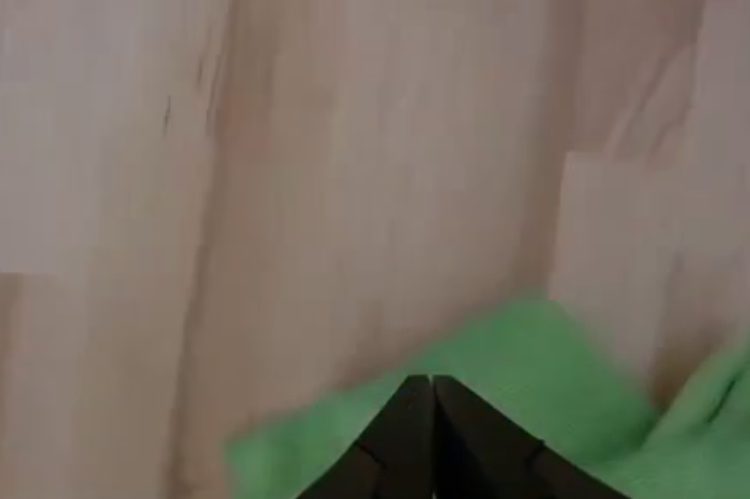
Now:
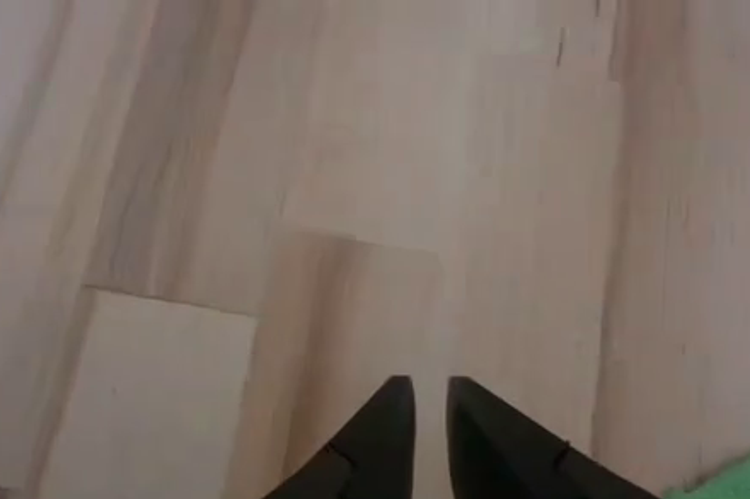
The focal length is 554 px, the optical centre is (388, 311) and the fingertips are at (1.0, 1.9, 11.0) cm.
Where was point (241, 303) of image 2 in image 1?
out of view
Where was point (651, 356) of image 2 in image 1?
[221, 353]
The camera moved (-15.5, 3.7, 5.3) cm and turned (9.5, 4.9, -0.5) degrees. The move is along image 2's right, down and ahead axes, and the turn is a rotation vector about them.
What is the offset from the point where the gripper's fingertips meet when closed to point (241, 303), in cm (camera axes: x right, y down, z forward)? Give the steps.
Match in image 1: out of view, so can't triangulate
Estimated depth ~ 14.1 cm
Right of the camera = (x - centre x) * depth / focal length = (241 - 388) * 14.1 / 554 = -3.7 cm
Down from the camera = (y - centre y) * depth / focal length = (303 - 311) * 14.1 / 554 = -0.2 cm
Offset = (right, down, depth) - fingertips = (-3.7, -0.2, 14.1) - (1.0, 1.9, 11.0) = (-4.7, -2.1, 3.1) cm
Between the fingers? no
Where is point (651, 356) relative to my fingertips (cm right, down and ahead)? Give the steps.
Match in image 1: (221, 353)
Lens distortion: small
Corrected for the turn = (221, 353) rotated by (-9.5, -4.9, 0.5) degrees = (162, 449)
Disparity in x = 162 - 651 = -489 px
Pixels from centre = 162 - 388 = -226 px
Depth = (focal length * move right - pixels from centre * move ahead) / disparity = (554 * (-15.5) - (-226) * 5.3) / (-489) = (-8587 - (-1197.8)) / (-489) = -7389.2 / (-489) = 15.1 cm
Right of the camera = (x - centre x) * depth / focal length = (651 - 388) * 15.1 / 554 = 7.2 cm
Down from the camera = (y - centre y) * depth / focal length = (356 - 311) * 15.1 / 554 = 1.2 cm
Offset = (right, down, depth) - fingertips = (7.2, 1.2, 15.1) - (1.0, 1.9, 11.0) = (6.2, -0.7, 4.1) cm
Between the fingers? no
